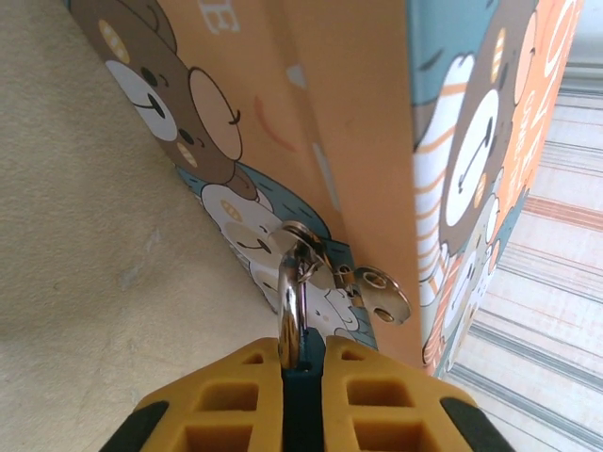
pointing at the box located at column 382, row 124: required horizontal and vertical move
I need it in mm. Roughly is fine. 9 millimetres to the right, 63 millimetres up
